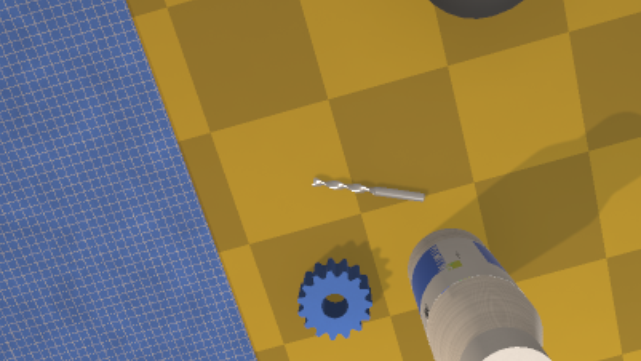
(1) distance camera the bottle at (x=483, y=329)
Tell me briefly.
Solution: 172 millimetres, roughly.
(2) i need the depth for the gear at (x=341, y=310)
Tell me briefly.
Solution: Around 257 millimetres.
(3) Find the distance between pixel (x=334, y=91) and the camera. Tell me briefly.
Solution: Close to 246 millimetres.
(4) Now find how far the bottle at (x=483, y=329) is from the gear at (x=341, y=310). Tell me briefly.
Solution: Around 97 millimetres, point to point.
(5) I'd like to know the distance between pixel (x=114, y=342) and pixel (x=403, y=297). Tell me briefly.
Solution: About 842 millimetres.
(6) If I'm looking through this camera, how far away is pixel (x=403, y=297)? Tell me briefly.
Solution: Close to 266 millimetres.
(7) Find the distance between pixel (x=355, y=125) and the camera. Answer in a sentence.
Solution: The depth is 249 millimetres.
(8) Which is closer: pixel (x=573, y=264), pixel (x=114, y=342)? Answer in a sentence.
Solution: Pixel (x=573, y=264) is nearer the lens.
